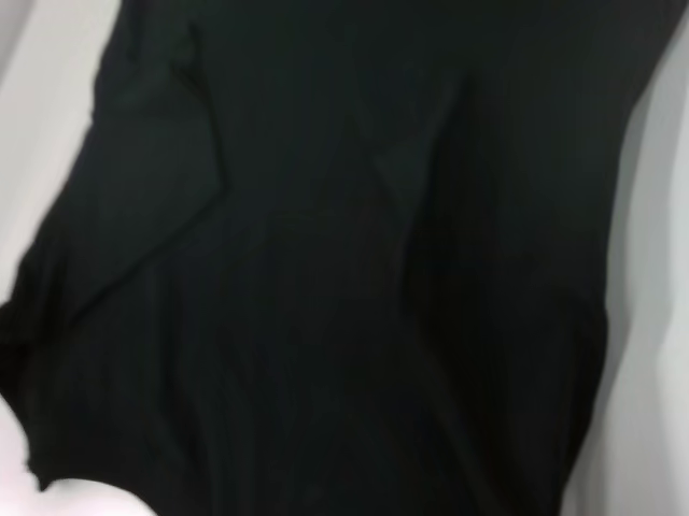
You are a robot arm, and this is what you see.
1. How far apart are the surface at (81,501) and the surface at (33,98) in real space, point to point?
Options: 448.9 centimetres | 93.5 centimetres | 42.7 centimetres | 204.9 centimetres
42.7 centimetres
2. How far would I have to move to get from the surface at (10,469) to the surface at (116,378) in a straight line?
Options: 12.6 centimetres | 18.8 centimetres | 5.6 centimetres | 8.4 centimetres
12.6 centimetres
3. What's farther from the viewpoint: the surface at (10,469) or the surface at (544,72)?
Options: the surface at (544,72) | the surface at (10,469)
the surface at (10,469)
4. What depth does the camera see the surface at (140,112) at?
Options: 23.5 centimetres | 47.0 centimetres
47.0 centimetres
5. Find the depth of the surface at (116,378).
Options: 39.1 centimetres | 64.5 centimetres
39.1 centimetres
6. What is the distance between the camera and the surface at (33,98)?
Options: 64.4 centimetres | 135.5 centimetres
64.4 centimetres
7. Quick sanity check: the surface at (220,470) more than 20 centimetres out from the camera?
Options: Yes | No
Yes
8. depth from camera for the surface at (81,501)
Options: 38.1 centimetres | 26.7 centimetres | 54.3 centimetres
38.1 centimetres
